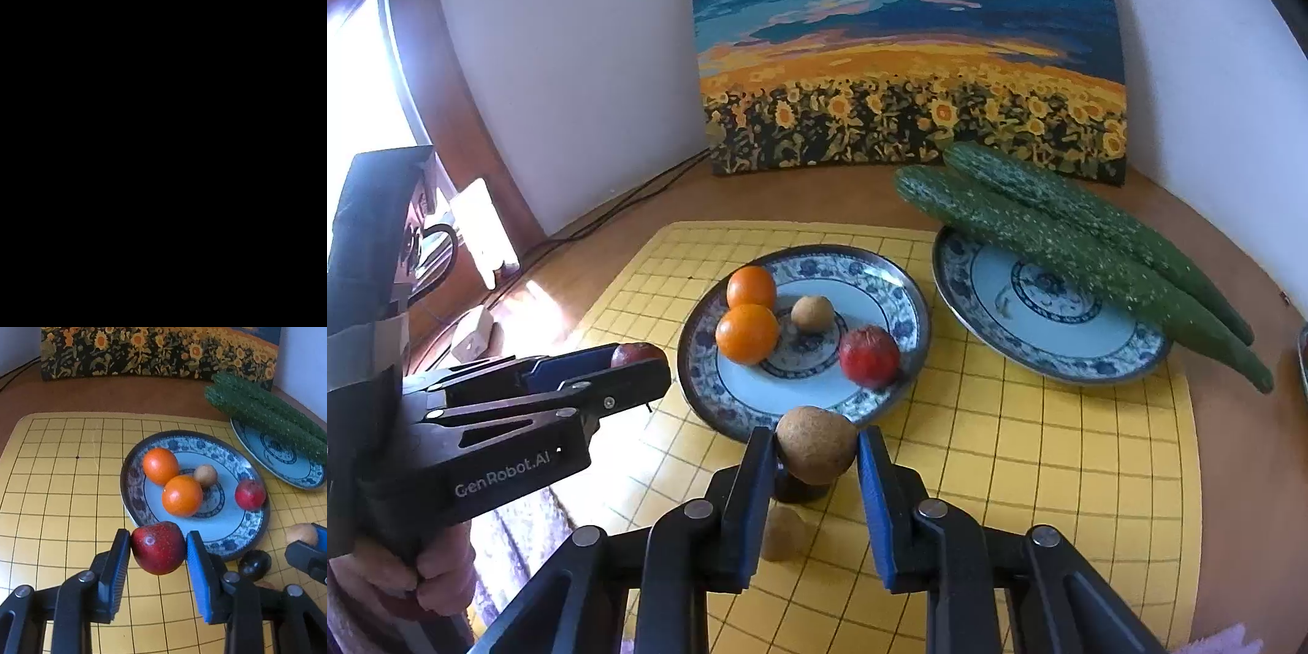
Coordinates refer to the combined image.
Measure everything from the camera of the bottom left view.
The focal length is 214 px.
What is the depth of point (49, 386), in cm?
29.0
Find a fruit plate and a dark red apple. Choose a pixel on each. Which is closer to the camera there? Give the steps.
Fruit plate: pixel (249, 539), depth ≈ 17.1 cm
Dark red apple: pixel (159, 548), depth ≈ 10.7 cm
Comparison: 10.7 < 17.1
Closer to the camera: dark red apple
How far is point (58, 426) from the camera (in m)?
0.231
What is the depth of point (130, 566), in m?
0.152
